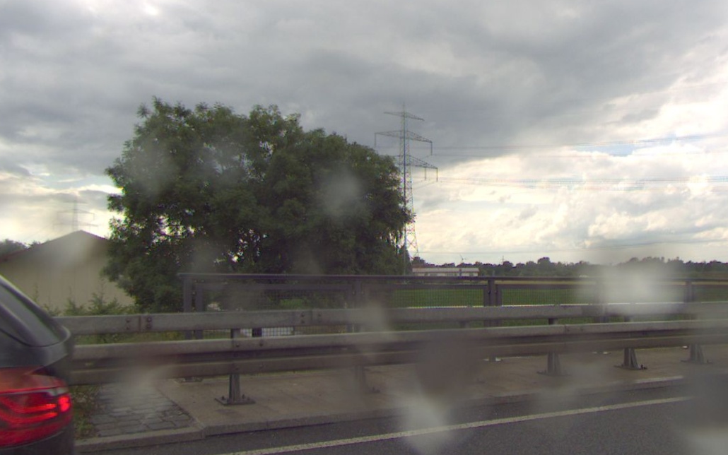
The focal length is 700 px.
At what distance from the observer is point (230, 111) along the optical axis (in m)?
28.6

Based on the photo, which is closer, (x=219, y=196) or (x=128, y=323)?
(x=128, y=323)

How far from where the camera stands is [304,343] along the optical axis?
6.62 meters

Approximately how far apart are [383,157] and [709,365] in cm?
2057

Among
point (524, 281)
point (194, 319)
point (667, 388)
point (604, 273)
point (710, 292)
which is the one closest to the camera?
point (194, 319)

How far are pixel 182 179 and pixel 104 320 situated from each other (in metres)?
23.7

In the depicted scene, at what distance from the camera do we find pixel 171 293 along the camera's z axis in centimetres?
252

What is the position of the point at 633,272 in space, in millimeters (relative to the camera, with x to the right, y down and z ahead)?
(4137, 662, 10577)

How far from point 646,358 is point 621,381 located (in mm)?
1888

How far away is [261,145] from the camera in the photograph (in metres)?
29.6

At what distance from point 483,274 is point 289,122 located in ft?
67.1

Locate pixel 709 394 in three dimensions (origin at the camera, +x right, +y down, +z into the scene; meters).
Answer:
(3.73, 1.74, 7.38)

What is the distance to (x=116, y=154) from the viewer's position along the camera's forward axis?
29.0 meters

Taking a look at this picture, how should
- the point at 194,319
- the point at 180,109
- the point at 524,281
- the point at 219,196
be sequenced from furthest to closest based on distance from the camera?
1. the point at 180,109
2. the point at 219,196
3. the point at 524,281
4. the point at 194,319

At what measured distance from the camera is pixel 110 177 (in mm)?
28046

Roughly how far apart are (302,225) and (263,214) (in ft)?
5.26

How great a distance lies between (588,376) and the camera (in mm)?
7904

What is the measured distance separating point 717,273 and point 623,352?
11.6 ft

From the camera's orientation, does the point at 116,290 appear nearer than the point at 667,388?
Yes

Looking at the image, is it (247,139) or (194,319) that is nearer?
(194,319)

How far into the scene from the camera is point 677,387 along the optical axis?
7872 millimetres

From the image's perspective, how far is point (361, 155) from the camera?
97.5ft

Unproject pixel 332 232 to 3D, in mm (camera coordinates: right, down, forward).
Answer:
(-1103, 187, 24330)
